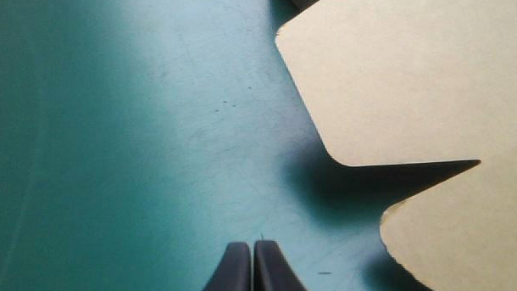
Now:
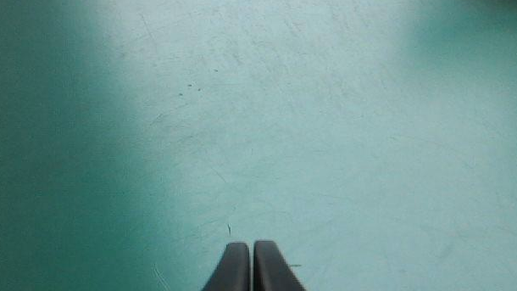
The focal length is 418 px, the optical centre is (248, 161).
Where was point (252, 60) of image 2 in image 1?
[283, 77]
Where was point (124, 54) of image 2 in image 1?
[164, 73]
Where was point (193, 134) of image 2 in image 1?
[228, 148]
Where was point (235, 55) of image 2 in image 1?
[267, 73]
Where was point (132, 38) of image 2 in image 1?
[172, 58]
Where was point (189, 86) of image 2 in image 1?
[225, 102]
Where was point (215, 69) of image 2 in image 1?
[249, 86]
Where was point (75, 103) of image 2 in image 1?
[121, 119]
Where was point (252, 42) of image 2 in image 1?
[284, 60]
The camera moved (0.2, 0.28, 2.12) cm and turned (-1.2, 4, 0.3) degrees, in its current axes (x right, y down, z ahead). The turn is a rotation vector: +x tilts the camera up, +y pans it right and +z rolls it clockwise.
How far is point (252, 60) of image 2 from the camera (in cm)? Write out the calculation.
In image 1: (283, 77)
Lens distortion: small
Without the rotation = (283, 77) rotated by (1.2, -4, -0.3) degrees = (253, 68)
Parallax in y = 68 - 60 = 8 px, too small to triangulate
Estimated depth ~ 39.4 cm
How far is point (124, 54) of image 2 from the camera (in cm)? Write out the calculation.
In image 1: (164, 73)
Lens distortion: small
Without the rotation = (164, 73) rotated by (1.2, -4, -0.3) degrees = (132, 63)
Parallax in y = 63 - 54 = 9 px, too small to triangulate
Estimated depth ~ 40.3 cm
